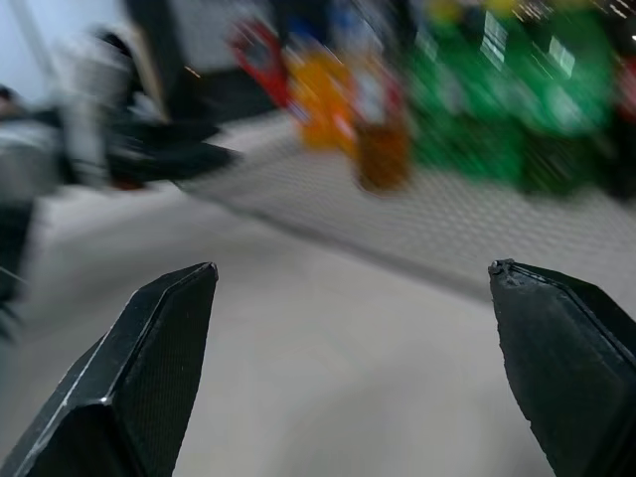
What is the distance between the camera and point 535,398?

It's 7.7 centimetres away.

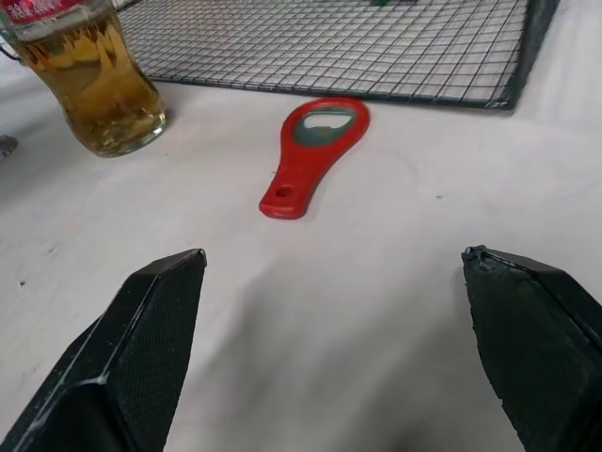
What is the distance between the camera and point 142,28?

It's 39.9 centimetres away.

